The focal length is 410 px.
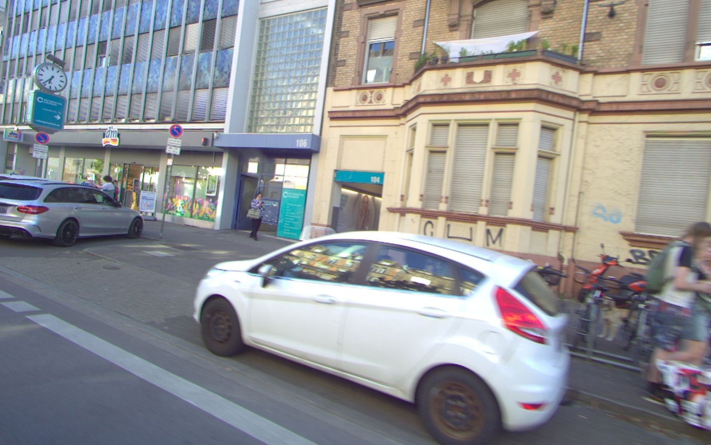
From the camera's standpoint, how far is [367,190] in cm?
1651

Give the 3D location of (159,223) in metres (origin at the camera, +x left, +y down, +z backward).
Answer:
(8.83, 0.06, -18.67)

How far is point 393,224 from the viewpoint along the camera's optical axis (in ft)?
42.0

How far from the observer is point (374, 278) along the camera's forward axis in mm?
3549

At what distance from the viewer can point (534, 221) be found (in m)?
10.0

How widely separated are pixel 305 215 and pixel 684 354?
12.6 meters

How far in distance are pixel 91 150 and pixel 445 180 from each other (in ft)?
71.7

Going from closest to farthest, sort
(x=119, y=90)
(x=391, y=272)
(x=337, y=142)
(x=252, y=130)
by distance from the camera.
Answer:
(x=391, y=272) → (x=337, y=142) → (x=252, y=130) → (x=119, y=90)

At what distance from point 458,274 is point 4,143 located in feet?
125

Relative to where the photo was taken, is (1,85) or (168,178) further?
(1,85)

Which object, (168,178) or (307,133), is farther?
(168,178)

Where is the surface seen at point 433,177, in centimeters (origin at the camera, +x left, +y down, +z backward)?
(-215, -120, -1141)

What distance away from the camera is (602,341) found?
6580 mm

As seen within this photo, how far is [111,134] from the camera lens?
2050 cm

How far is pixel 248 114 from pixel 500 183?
37.7 ft

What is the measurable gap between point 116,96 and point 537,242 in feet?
70.8

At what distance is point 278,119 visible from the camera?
17.0m

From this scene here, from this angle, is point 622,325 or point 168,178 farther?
point 168,178

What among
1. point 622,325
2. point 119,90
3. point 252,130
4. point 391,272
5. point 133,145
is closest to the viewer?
point 391,272

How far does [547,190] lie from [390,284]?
808 centimetres

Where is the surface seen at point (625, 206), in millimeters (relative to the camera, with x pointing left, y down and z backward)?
(-6430, -363, -9848)

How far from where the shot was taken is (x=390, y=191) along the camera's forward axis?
13.1 metres

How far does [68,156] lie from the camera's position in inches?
988
